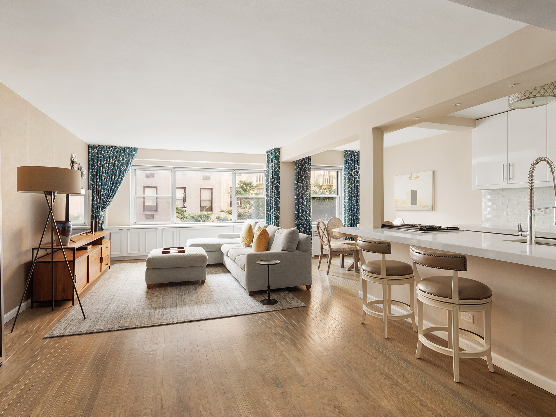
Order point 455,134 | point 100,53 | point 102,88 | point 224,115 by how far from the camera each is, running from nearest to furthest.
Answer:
1. point 100,53
2. point 102,88
3. point 224,115
4. point 455,134

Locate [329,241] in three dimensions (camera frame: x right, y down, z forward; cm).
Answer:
(90, 58, 540)

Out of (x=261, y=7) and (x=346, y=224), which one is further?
(x=346, y=224)

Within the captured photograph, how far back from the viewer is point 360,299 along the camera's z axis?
398 cm

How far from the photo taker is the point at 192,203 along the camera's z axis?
738 cm

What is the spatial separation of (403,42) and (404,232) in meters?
1.78

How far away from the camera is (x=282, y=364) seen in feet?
7.81

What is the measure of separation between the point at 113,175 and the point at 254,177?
10.5 feet

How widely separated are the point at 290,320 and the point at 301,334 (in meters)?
0.37

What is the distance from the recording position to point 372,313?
2.98 m

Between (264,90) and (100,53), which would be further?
(264,90)

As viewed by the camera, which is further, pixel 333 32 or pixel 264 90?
pixel 264 90

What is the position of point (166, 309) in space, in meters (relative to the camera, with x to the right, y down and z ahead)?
(-1.30, 1.18, 3.56)

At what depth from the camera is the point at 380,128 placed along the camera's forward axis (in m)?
3.71

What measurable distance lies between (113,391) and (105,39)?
2471mm

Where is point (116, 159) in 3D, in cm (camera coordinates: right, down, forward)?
(-337, -101, 631)

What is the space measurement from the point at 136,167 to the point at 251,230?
338 centimetres

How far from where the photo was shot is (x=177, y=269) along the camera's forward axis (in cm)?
454

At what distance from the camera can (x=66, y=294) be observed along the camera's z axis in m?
3.66

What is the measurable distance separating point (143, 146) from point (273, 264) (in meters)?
4.13

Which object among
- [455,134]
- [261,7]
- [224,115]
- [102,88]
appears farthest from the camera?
[455,134]

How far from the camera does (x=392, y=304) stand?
10.7 ft

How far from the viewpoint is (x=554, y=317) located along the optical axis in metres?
2.03
